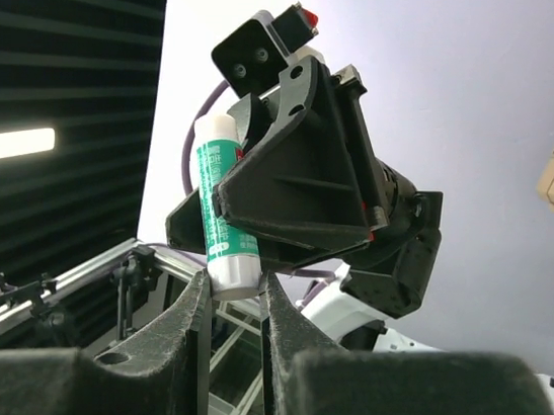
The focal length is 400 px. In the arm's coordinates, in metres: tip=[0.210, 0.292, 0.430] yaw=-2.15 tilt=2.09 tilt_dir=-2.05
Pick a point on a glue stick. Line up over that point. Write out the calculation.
Glue stick: at (232, 250)
Spot straight below the gripper: (255, 287)
Offset right in the image ≈ 0.003 m
Offset up in the image ≈ -0.014 m (measured parallel to the ground, though from here the point appears above the landing spot)
Image right, in the arm's axes = (cos(yaw), sin(yaw)) = (cos(-2.15), sin(-2.15)) = (-0.547, -0.837)
Image up, in the arm's axes = (-sin(yaw), cos(yaw)) = (0.837, -0.547)
Move = offset right · image right + offset up · image up = 0.003 · (-0.547, -0.837) + (-0.014) · (0.837, -0.547) = (-0.013, 0.005) m
Target = tip + move = (0.210, 0.292) + (-0.013, 0.005) = (0.197, 0.297) m
Length of the move = √((-0.013)² + 0.005²) = 0.014 m
Lined up before moving (within 0.02 m)? 0.014 < 0.02, so yes
